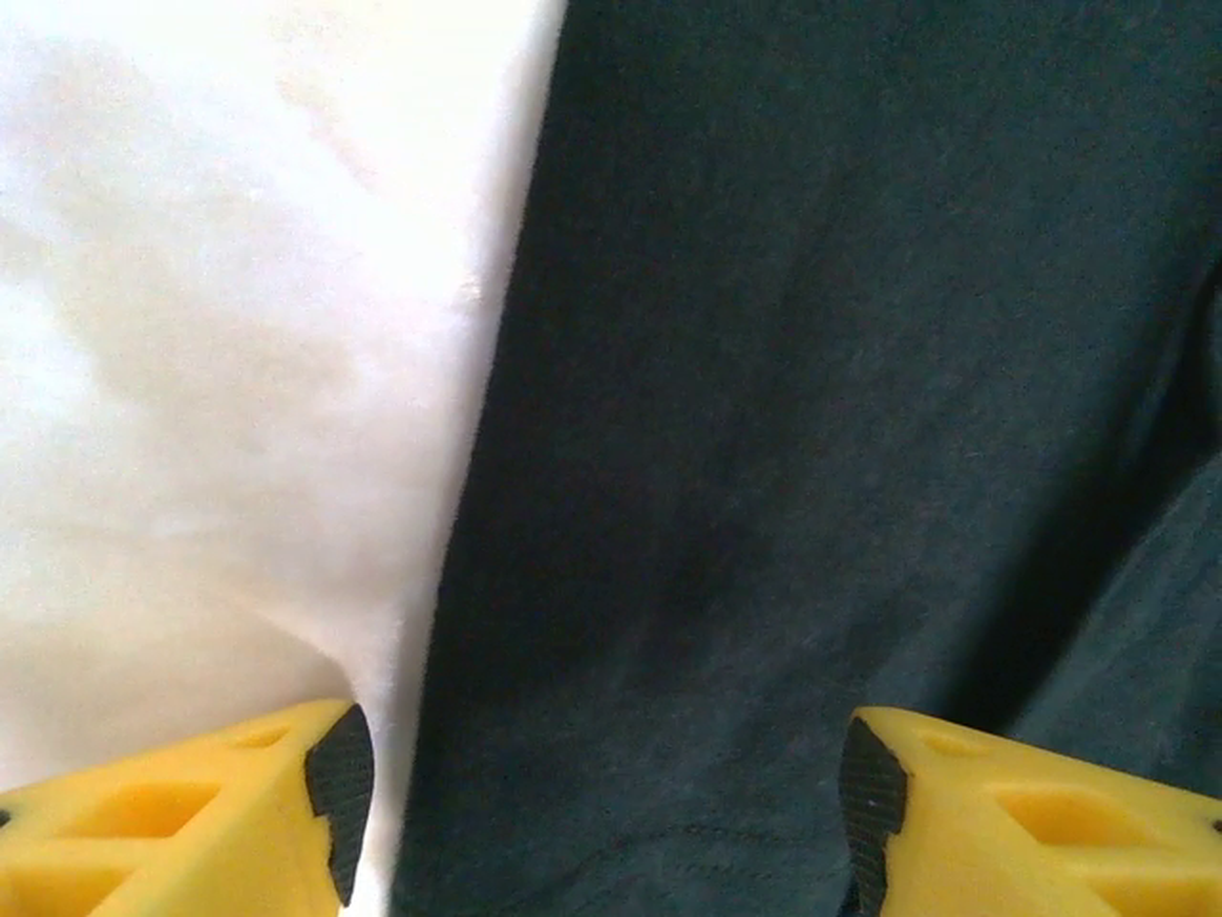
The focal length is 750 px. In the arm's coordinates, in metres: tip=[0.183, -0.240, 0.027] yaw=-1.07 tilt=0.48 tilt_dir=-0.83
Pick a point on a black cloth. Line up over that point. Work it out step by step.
Black cloth: at (804, 423)
Spot straight below the gripper: (562, 682)
Offset right in the image: about 0.038 m
Offset up in the image: about 0.034 m
Image right, in the arm's axes = (cos(yaw), sin(yaw)) = (cos(-1.07), sin(-1.07)) = (0.480, -0.877)
Image up, in the arm's axes = (-sin(yaw), cos(yaw)) = (0.877, 0.480)
Move = offset right * image right + offset up * image up = 0.038 * (0.480, -0.877) + 0.034 * (0.877, 0.480) = (0.048, -0.017) m
Target = tip + move = (0.183, -0.240) + (0.048, -0.017) = (0.231, -0.257) m
Distance to move = sqrt(0.048^2 + (-0.017)^2) = 0.051 m
Lined up to begin with (within 0.02 m)? 0.051 >= 0.02, so no
